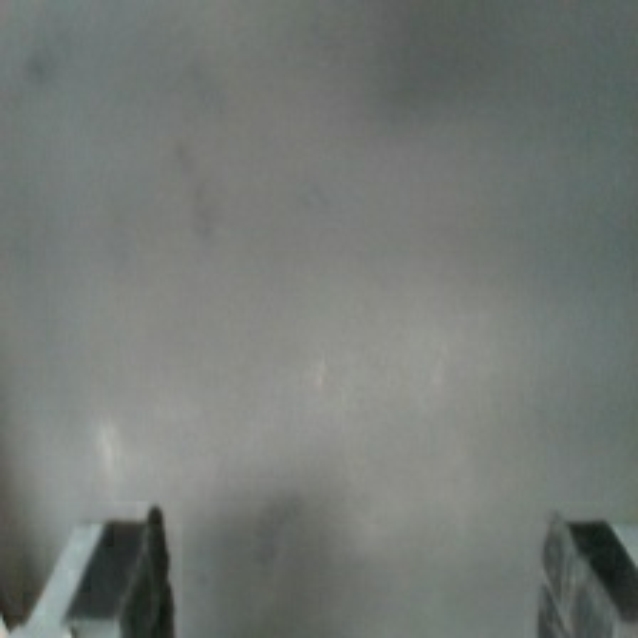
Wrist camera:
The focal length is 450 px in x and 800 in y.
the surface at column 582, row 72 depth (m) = 0.117
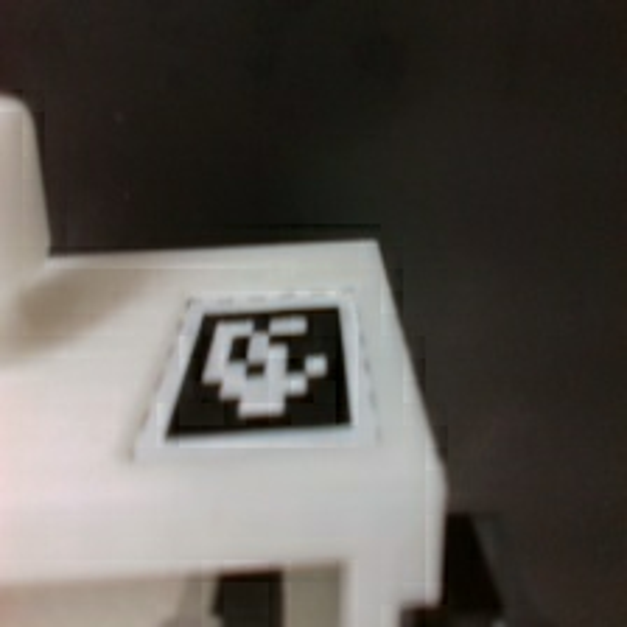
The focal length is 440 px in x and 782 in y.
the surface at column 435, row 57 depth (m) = 0.121
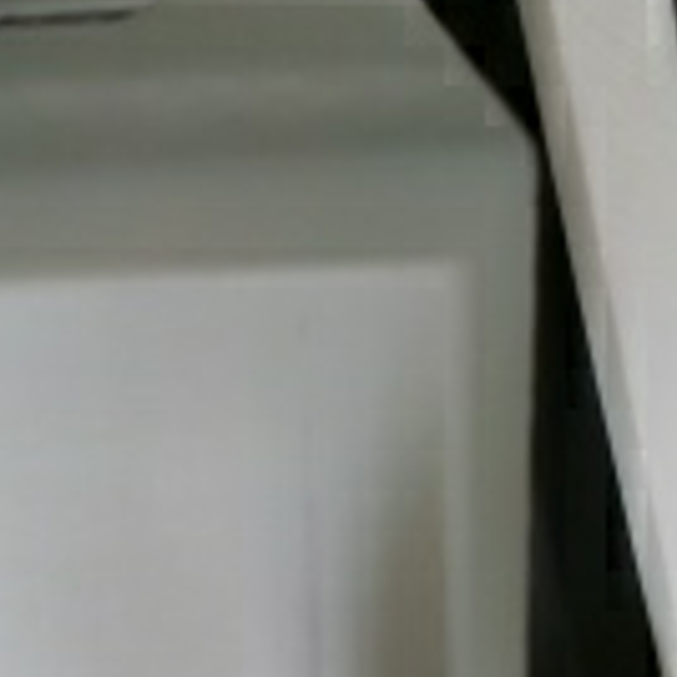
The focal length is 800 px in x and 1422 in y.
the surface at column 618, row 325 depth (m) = 0.151
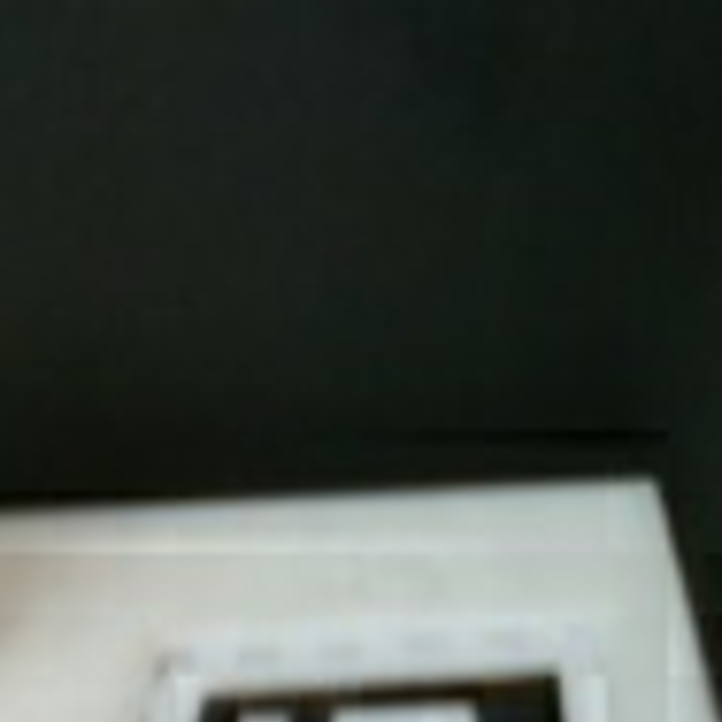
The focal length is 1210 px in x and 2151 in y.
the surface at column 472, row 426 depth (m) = 0.098
